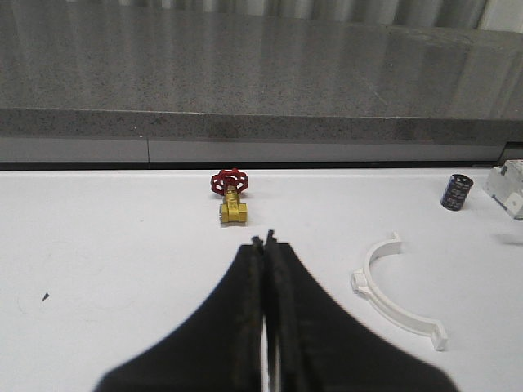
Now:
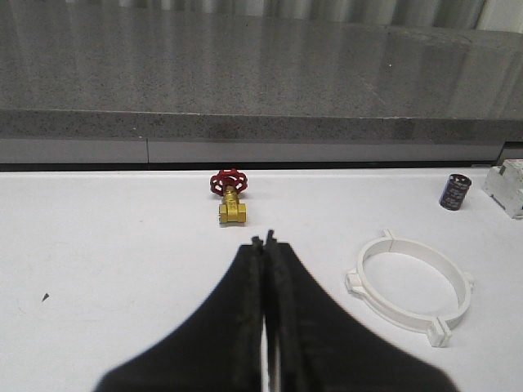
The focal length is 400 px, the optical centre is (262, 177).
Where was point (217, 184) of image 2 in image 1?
[218, 183]
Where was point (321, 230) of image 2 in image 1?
[322, 230]
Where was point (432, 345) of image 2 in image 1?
[436, 349]
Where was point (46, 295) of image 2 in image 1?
[47, 294]
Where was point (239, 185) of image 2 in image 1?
[239, 185]
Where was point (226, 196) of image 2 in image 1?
[227, 196]
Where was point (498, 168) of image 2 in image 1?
[500, 168]
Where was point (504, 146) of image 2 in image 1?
[505, 146]
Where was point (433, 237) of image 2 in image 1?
[435, 237]
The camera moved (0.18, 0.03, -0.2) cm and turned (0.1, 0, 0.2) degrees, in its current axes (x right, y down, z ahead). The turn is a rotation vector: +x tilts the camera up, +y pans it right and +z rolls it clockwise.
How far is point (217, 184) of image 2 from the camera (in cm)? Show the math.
Match in image 1: (218, 183)
Lens distortion: small
Without the rotation = (218, 183) rotated by (-0.1, 0, -0.2) degrees = (218, 184)
Disparity in x = 218 - 217 = 1 px, too small to triangulate
Estimated depth ≈ 55.9 cm
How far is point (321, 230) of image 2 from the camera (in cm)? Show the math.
Match in image 1: (322, 230)
Lens distortion: small
Without the rotation = (322, 230) rotated by (-0.1, 0, -0.2) degrees = (322, 231)
Disparity in x = 322 - 321 = 1 px, too small to triangulate
Estimated depth ≈ 52.6 cm
